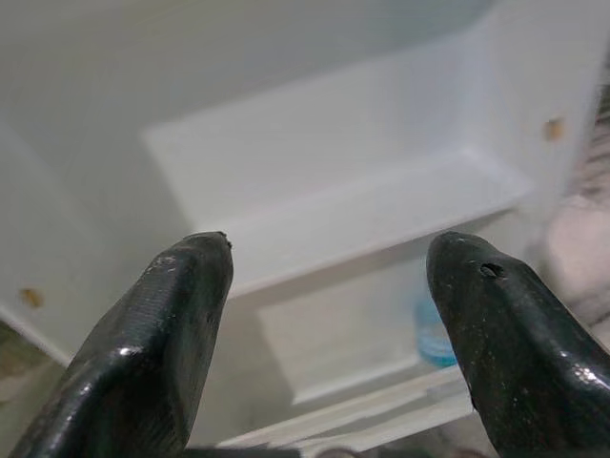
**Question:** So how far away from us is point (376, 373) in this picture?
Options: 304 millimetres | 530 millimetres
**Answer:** 530 millimetres

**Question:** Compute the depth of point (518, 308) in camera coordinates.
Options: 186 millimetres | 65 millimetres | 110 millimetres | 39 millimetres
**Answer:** 65 millimetres

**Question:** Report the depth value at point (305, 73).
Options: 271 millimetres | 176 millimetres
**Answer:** 271 millimetres

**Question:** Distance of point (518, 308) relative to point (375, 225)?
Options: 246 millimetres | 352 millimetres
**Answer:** 246 millimetres

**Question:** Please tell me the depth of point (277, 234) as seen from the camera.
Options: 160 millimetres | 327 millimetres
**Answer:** 327 millimetres

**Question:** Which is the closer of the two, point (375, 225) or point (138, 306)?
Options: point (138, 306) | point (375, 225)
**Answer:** point (138, 306)

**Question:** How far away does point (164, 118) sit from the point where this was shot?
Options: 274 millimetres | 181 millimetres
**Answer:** 274 millimetres

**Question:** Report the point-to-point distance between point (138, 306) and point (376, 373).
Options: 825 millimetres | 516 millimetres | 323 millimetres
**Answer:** 516 millimetres

